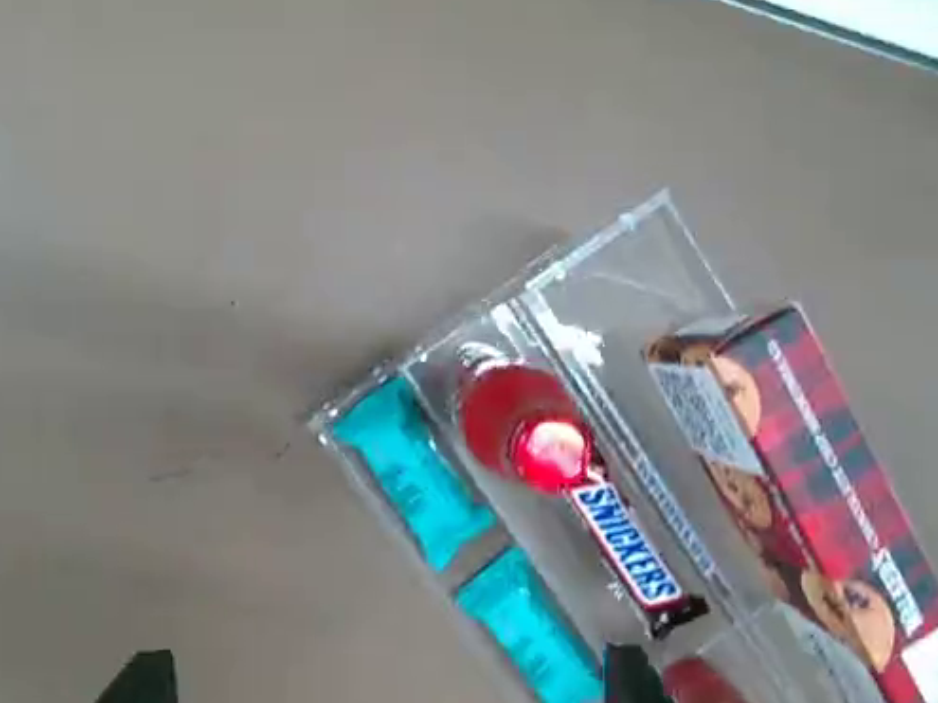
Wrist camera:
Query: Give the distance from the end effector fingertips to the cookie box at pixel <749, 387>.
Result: 0.186 m
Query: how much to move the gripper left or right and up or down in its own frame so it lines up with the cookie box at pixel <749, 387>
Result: 0.127 m right; 0.043 m up
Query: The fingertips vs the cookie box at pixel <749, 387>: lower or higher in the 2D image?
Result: lower
